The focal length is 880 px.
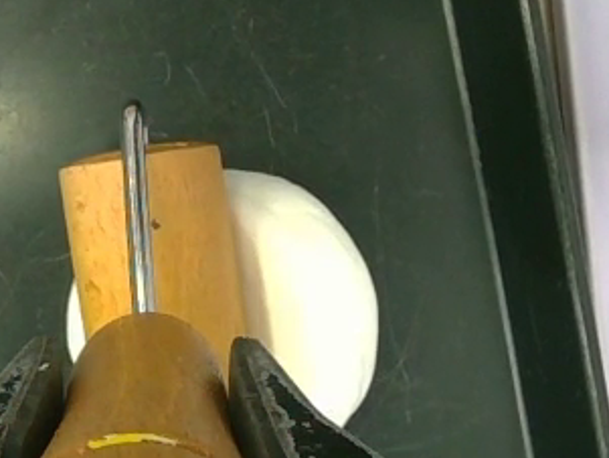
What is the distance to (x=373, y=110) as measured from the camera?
0.273 meters

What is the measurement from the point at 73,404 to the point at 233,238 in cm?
11.6

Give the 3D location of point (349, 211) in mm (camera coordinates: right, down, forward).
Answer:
(12, -5, 272)

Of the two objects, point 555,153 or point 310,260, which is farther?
point 555,153

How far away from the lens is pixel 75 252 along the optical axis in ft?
0.644

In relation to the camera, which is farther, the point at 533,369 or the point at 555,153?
the point at 533,369

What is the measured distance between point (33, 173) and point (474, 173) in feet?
0.445

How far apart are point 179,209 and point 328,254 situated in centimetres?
5.0

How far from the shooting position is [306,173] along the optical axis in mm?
268

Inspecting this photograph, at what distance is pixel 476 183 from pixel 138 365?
0.179m

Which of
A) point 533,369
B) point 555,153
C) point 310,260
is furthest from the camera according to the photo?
point 533,369

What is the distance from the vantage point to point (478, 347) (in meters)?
0.287

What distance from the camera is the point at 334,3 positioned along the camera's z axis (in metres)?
0.269

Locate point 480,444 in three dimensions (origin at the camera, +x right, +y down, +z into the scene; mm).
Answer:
(55, 69, 288)

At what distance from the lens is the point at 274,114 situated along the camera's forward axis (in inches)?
10.39

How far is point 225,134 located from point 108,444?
17.2cm

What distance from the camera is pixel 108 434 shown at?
98mm

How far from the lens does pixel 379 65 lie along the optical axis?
273mm

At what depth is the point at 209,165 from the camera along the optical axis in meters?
0.207

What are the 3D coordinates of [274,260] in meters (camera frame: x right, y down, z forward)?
(-0.009, 0.008, 0.227)

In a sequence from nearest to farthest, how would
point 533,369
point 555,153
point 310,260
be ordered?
point 310,260, point 555,153, point 533,369

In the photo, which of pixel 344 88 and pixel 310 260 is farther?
pixel 344 88

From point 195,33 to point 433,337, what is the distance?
0.390ft
